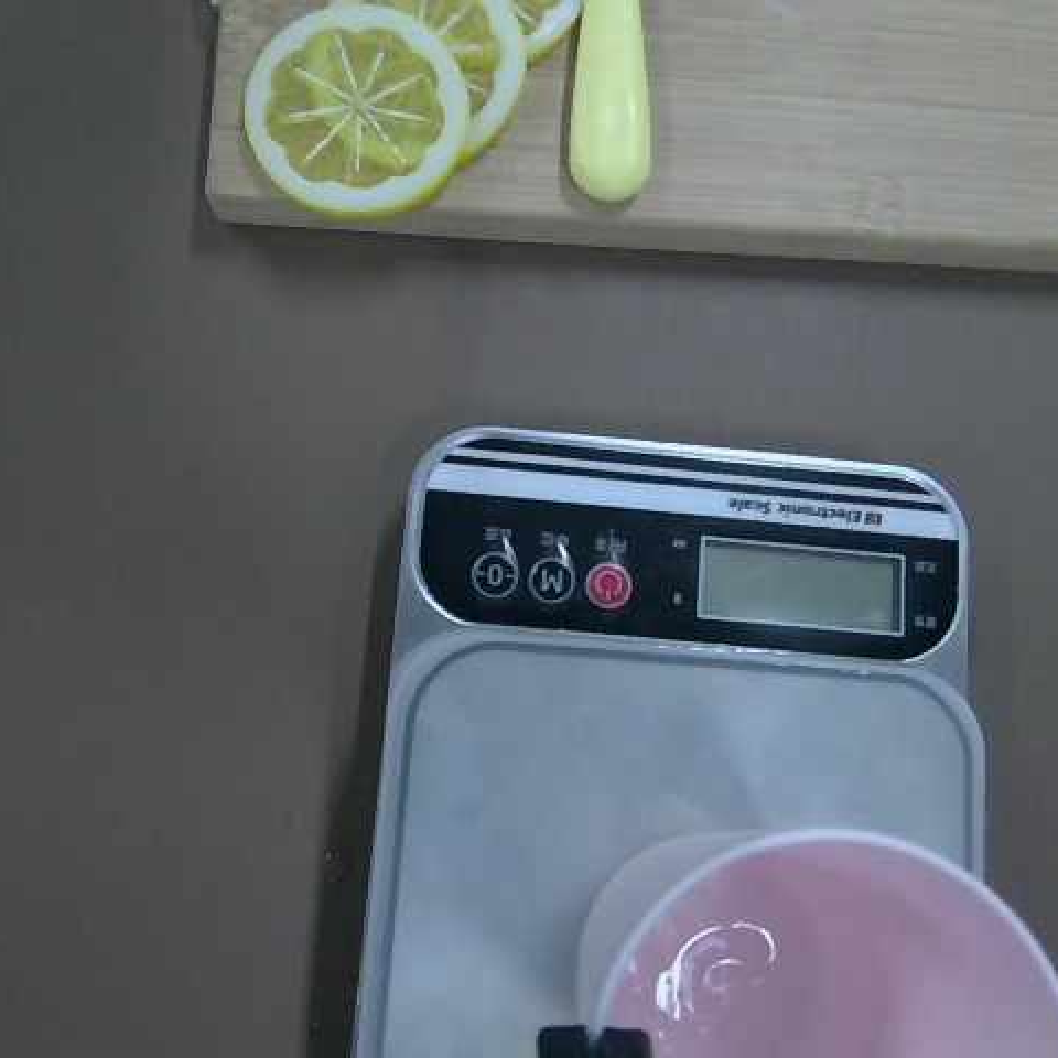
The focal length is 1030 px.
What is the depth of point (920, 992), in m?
0.213
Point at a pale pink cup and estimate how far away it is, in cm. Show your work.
Position in the image: (851, 970)
Edges: (578, 943), (1039, 943)
Size in the image = 1039 - 578 = 461 px
Physical size ≈ 9.2 cm
Depth = focal length × physical size / size in the image = 1030 × 9.2 / 461 = 20.6 cm
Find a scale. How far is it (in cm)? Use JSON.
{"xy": [541, 816], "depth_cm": 24.2}
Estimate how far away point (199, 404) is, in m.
0.286
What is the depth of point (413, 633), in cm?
26.1
